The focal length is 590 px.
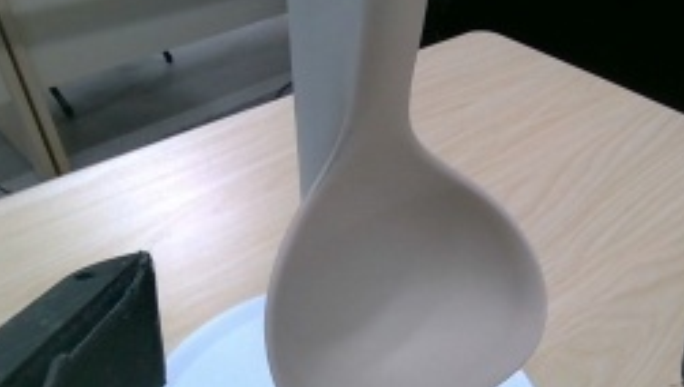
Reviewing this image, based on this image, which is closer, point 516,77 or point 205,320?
point 205,320

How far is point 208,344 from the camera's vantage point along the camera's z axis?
0.321 meters

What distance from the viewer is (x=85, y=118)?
186.7 cm

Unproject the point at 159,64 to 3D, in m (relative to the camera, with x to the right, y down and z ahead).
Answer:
(-0.640, -0.450, 2.146)

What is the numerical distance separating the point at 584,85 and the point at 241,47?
1.845 meters

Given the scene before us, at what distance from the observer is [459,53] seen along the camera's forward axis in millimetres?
623

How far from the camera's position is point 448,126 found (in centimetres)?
51.0

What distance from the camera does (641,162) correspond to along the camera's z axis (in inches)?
18.60

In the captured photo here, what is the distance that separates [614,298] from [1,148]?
1786 millimetres

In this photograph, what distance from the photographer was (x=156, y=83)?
204.5cm

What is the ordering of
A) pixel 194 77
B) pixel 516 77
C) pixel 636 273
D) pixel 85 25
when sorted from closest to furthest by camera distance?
pixel 636 273, pixel 516 77, pixel 85 25, pixel 194 77

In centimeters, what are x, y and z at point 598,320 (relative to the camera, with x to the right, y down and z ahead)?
(15.4, 7.6, 34.4)

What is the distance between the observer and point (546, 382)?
31.1 cm

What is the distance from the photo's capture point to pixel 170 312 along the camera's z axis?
35.2 centimetres

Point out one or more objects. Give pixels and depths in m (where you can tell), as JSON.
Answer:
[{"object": "pole", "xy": [325, 36], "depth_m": 0.152}, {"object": "spoon bowl", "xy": [407, 309]}]

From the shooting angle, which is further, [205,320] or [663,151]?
[663,151]

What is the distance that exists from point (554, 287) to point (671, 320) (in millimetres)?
71

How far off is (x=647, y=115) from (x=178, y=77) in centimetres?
178.0
